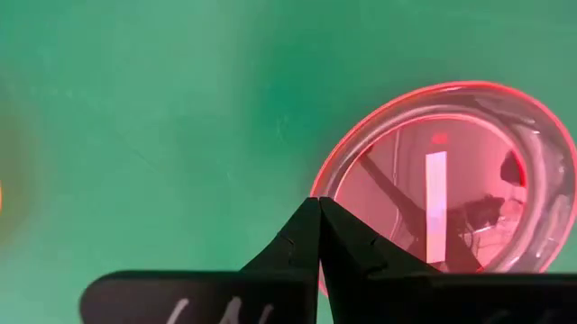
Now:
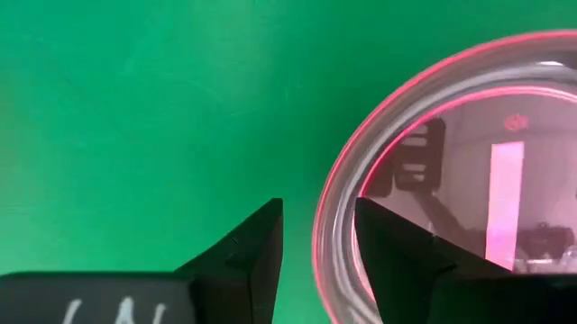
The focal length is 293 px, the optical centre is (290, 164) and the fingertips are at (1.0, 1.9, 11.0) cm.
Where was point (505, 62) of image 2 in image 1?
[426, 102]
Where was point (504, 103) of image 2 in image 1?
[430, 125]
